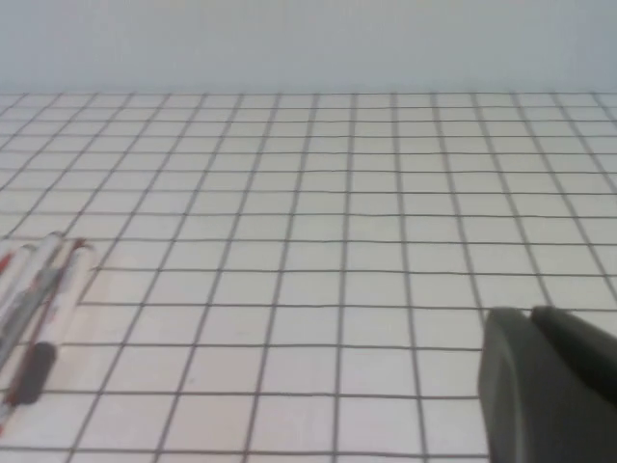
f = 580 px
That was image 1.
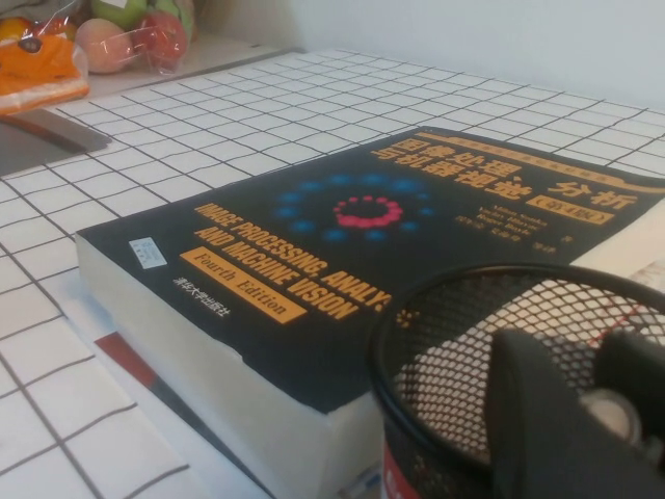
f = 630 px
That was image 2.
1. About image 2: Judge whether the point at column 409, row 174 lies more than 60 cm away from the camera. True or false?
False
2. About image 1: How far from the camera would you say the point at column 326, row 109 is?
Approx. 70.0 cm
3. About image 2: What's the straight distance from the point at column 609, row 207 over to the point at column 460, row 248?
Approx. 9.2 cm
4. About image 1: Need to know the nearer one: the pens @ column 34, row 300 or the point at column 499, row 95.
The pens @ column 34, row 300
